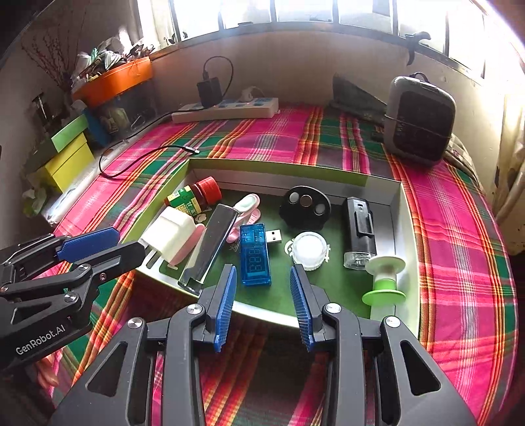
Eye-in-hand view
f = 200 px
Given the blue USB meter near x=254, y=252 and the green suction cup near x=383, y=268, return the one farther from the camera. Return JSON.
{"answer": "blue USB meter"}
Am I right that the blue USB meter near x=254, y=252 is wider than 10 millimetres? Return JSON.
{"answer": true}
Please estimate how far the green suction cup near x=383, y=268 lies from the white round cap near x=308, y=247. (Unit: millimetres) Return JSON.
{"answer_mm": 61}
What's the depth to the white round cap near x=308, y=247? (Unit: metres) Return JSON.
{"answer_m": 0.153}
